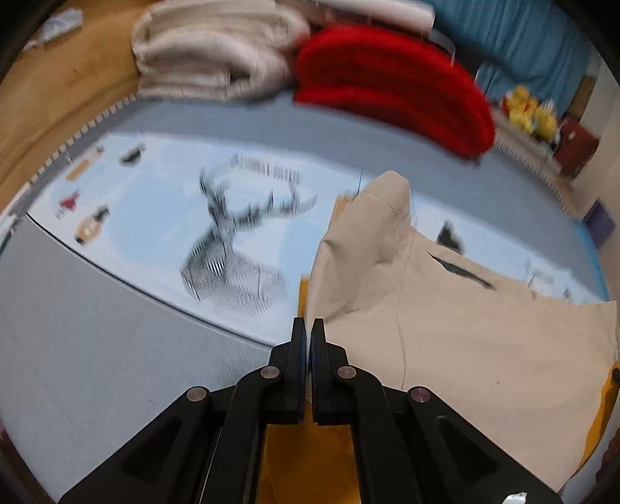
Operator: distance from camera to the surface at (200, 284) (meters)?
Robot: Around 0.244m
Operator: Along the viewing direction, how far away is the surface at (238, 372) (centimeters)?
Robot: Around 20.1cm
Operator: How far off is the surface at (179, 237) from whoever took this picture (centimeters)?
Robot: Around 27.2cm
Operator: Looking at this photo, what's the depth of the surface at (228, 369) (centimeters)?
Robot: Around 20.0cm
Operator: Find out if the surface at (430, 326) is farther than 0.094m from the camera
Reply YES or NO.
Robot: YES
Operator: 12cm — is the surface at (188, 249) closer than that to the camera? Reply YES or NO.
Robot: NO
